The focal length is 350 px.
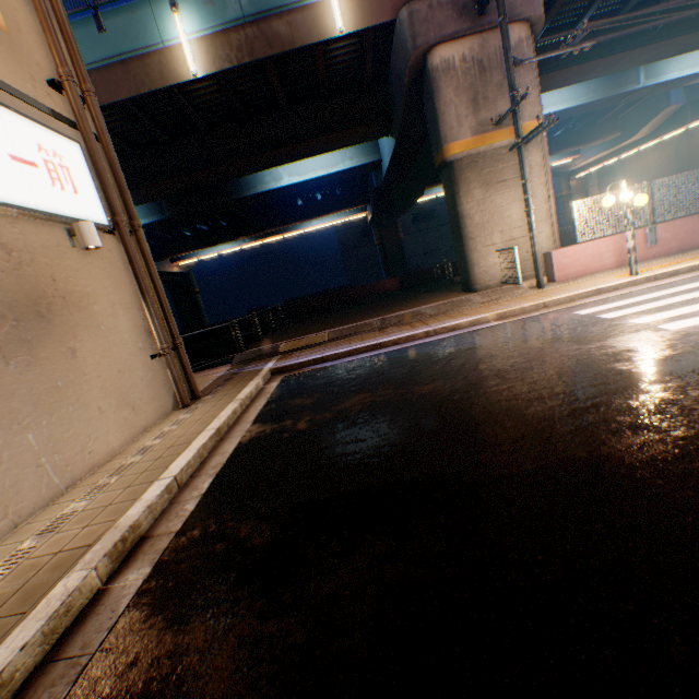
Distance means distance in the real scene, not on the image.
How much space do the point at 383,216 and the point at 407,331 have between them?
2982cm

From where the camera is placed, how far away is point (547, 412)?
393cm

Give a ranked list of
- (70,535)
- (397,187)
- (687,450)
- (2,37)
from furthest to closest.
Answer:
(397,187)
(2,37)
(70,535)
(687,450)

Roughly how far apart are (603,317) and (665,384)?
3.61 metres

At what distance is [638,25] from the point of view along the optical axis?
1429 cm

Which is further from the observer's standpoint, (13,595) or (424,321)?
(424,321)

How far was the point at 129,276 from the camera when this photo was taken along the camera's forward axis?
23.1 ft

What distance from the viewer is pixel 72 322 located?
5391 millimetres

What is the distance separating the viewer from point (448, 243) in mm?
52219

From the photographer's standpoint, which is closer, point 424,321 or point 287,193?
point 424,321

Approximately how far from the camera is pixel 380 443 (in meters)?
4.18

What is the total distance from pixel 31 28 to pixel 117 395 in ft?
21.4

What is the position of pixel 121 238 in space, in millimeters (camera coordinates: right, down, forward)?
(-4368, -2126, 6703)

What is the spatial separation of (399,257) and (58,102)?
37.7 m

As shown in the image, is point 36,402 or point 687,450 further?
point 36,402

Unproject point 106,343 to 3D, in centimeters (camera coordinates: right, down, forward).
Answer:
(-416, -10, 599)

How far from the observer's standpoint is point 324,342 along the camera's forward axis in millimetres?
10977

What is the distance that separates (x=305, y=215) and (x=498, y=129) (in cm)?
2262

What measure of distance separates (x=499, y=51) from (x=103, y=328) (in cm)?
1346

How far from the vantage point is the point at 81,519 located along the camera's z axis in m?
3.78

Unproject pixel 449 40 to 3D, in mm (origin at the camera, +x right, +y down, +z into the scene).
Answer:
(3074, -9490, 10750)

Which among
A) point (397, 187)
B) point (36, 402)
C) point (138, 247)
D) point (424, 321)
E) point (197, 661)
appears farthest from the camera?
point (397, 187)

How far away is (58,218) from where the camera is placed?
5336mm
